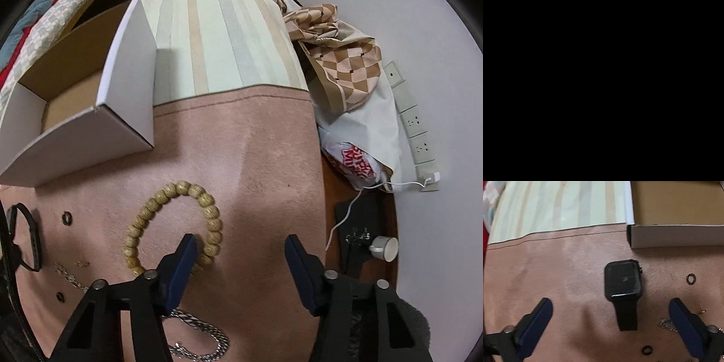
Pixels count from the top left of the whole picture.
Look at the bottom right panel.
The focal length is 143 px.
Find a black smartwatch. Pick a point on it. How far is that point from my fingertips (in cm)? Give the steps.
Where the fingertips would meet: pixel (609, 294), depth ≈ 13.1 cm
Black smartwatch: pixel (623, 285), depth ≈ 12.2 cm
Forward = object depth - fingertip depth = 12.2 - 13.1 = -0.9 cm
Right of the fingertips ≈ 1.2 cm
Down from the fingertips ≈ -1.0 cm
Total distance = √(forward² + right² + down²) = √((-0.9)² + 1.2² + (-1.0)²) = 1.8 cm
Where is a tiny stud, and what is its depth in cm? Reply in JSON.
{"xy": [702, 311], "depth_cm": 14.4}
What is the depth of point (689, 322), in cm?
7.4
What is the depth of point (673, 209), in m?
0.177
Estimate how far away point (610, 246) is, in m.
0.179
